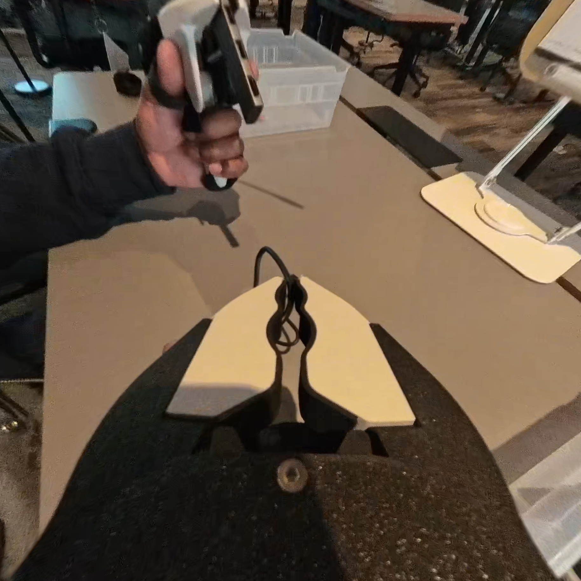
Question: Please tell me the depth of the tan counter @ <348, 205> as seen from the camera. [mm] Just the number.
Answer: 395

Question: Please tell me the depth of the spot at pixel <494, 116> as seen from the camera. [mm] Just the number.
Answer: 2819

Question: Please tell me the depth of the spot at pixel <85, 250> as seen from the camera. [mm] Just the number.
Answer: 296

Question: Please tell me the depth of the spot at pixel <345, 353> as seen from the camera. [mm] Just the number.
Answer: 83

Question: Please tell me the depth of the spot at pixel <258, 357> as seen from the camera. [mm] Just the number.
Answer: 80

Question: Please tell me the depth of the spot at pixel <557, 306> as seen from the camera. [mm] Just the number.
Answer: 323

